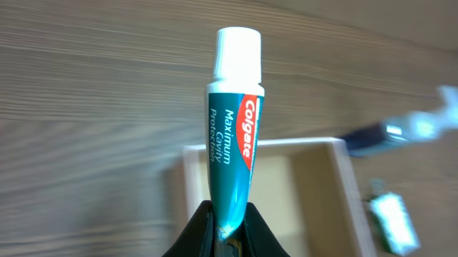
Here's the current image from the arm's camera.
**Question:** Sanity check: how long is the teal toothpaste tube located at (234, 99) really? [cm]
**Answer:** 7.3

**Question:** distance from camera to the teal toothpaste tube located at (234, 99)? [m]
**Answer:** 0.075

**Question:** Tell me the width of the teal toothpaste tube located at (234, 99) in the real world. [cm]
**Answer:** 1.7

